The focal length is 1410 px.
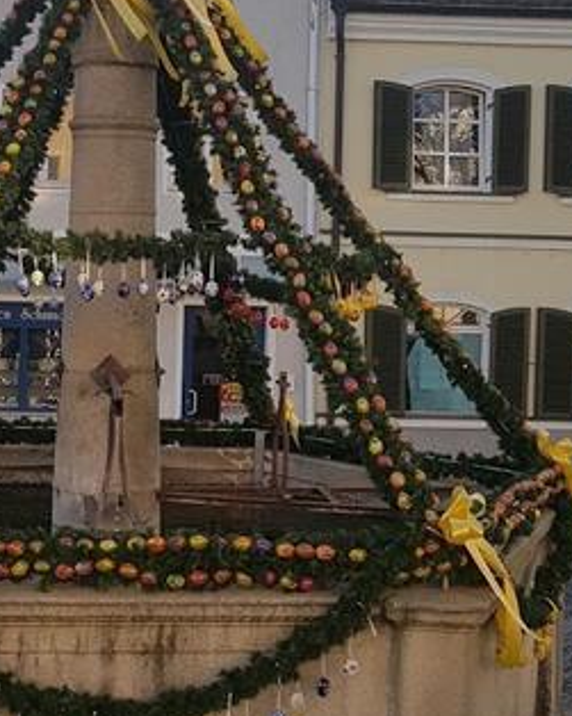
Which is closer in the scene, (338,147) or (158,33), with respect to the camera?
(158,33)

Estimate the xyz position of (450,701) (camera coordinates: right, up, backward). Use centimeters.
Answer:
(64, -136, -574)

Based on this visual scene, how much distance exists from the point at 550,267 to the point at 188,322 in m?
5.24

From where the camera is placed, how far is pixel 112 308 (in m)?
7.10

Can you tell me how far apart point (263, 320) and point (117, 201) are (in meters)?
11.5

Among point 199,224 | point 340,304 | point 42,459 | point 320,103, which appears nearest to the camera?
point 340,304

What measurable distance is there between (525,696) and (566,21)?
14.5 m

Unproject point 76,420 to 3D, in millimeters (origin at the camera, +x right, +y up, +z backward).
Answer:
(-1066, -319, -7134)

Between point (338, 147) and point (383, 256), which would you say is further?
point (338, 147)

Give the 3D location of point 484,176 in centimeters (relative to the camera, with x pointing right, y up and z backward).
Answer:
(283, 260, -2040)

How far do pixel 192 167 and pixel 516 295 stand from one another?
12884 mm

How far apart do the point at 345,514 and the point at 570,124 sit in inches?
522

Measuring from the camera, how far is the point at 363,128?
65.5 ft

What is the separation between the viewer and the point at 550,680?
26.4 feet

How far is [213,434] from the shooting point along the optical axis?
1051 centimetres

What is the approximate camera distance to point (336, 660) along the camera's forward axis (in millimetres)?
5725

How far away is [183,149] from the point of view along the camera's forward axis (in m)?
8.10

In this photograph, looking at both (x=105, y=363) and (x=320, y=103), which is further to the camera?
(x=320, y=103)

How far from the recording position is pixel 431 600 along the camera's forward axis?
5698mm

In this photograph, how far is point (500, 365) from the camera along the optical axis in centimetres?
2056

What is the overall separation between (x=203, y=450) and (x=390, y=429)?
4203mm

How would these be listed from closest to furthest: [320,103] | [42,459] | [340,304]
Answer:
[340,304], [42,459], [320,103]

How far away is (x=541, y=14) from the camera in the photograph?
2016cm
